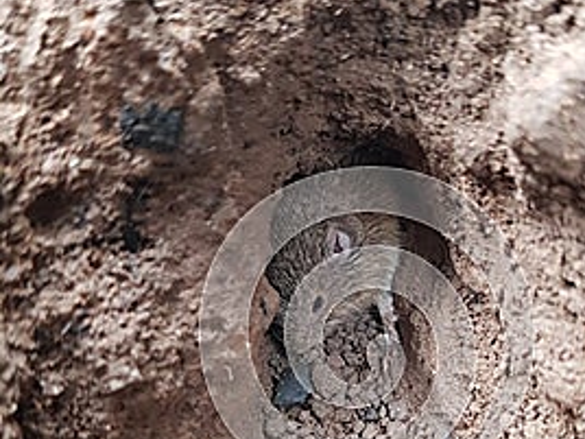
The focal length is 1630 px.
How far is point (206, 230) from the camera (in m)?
0.342
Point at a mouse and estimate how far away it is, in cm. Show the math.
Position in the image: (343, 254)
Edge pixels: (280, 407), (372, 212)
Span in pixels = √((372 - 280)² + (407 - 212)²) = 216 px
Real span ≈ 4.9 cm
Depth = focal length × real span / span in pixels = 1630 × 4.9 / 216 = 37.0 cm
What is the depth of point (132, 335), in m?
0.335
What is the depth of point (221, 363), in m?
0.349
